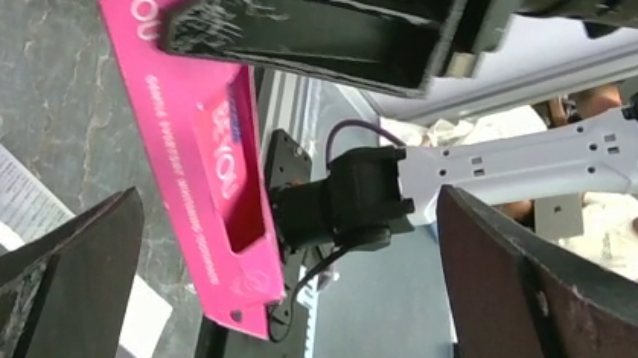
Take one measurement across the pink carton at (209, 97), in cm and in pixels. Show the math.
Real size ≈ 3.8 cm
Opposite edges: (137, 119), (253, 84)
Apparent size = √((253 - 137)² + (119 - 84)²) = 121 px
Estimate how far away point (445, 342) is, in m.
0.90
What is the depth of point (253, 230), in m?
0.21
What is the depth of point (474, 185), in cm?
49.6
